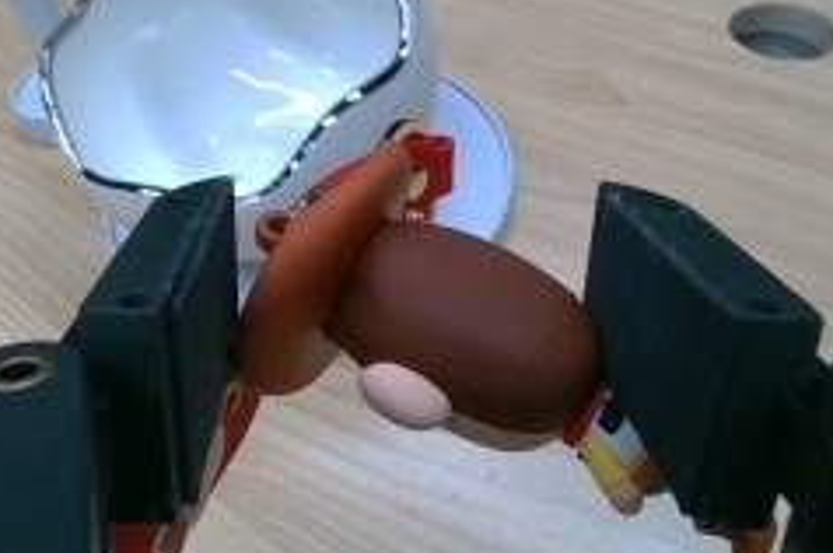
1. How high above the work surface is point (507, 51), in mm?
0 millimeters
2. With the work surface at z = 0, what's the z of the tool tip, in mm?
142 millimeters
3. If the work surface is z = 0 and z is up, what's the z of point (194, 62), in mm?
54 millimeters
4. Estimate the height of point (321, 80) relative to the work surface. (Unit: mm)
44 millimeters
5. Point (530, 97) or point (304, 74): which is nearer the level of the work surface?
point (530, 97)
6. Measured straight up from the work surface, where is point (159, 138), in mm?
47 millimeters
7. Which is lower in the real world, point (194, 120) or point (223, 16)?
point (194, 120)
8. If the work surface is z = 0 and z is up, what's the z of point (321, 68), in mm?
48 millimeters
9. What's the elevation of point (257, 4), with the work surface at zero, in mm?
67 millimeters
